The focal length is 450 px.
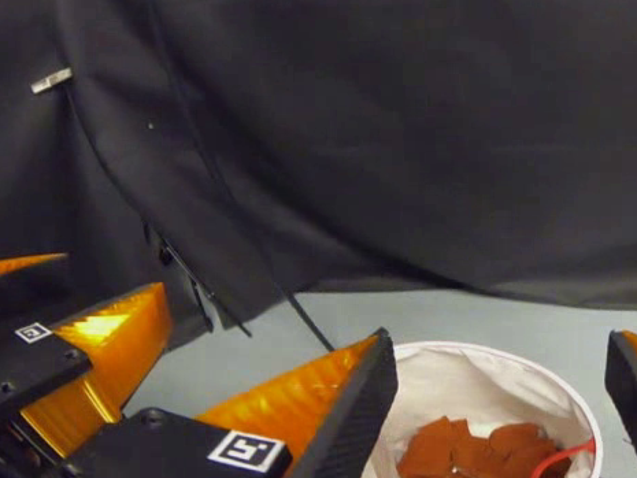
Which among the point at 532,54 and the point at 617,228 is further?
the point at 617,228

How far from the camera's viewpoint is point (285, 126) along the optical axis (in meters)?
0.854

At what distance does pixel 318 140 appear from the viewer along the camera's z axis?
869 mm

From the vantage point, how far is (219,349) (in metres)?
1.459

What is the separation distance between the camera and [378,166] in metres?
0.887

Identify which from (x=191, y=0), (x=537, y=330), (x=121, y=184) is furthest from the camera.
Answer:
(x=537, y=330)

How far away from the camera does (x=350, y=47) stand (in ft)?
2.294

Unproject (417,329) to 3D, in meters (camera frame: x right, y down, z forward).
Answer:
(0.277, 0.314, 1.287)

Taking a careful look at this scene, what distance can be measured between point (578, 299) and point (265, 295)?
0.919 m

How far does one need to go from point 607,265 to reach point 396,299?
64.4 centimetres

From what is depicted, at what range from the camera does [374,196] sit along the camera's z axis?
3.138 ft

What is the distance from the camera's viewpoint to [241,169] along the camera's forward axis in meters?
0.955

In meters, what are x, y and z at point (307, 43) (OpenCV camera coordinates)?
(-0.041, -0.382, 0.714)

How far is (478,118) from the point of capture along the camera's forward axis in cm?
73.3

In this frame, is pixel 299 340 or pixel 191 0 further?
pixel 299 340

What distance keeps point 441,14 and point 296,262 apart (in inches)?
30.63

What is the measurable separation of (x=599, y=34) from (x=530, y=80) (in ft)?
0.503

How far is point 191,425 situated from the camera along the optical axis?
0.342 ft

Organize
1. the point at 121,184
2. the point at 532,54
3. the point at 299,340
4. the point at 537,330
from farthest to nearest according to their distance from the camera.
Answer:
the point at 299,340 > the point at 537,330 > the point at 121,184 > the point at 532,54

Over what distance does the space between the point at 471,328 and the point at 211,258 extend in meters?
0.775

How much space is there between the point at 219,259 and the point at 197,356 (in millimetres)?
547

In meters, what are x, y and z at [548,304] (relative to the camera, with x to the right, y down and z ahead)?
(0.684, 0.257, 1.214)

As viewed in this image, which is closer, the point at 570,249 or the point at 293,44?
the point at 293,44
